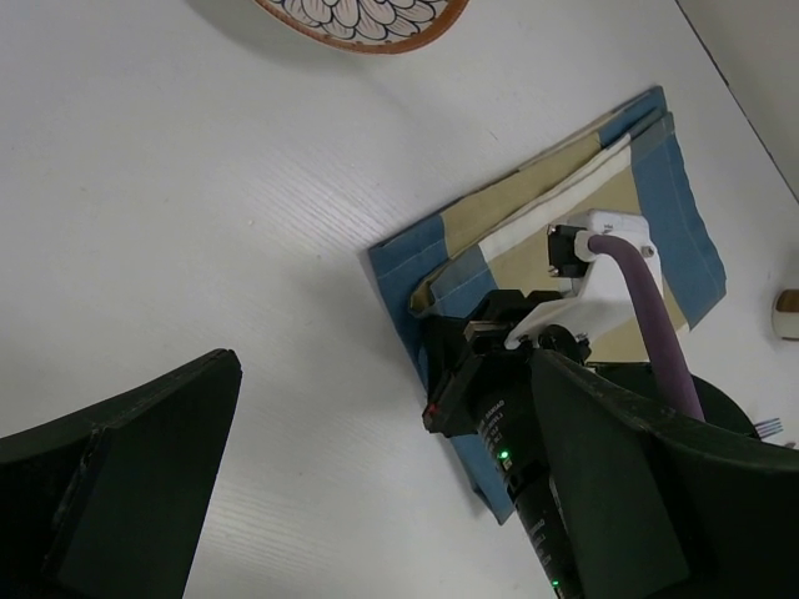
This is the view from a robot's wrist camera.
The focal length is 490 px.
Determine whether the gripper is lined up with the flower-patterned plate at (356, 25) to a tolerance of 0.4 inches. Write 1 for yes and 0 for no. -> 0
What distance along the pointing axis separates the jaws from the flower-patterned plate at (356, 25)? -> about 261 millimetres
